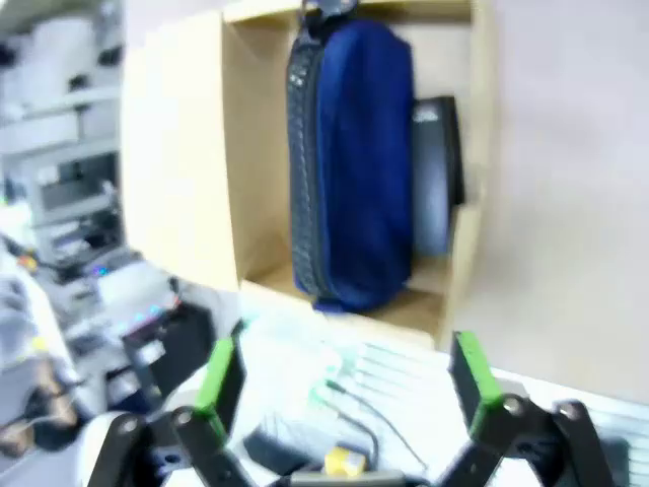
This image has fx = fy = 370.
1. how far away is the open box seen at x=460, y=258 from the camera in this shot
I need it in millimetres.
About 216 millimetres from the camera.
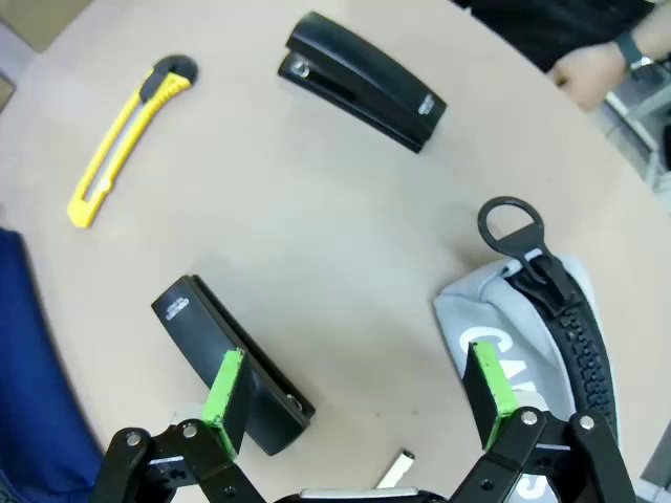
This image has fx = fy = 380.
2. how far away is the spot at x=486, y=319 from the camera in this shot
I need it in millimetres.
About 228 millimetres from the camera.
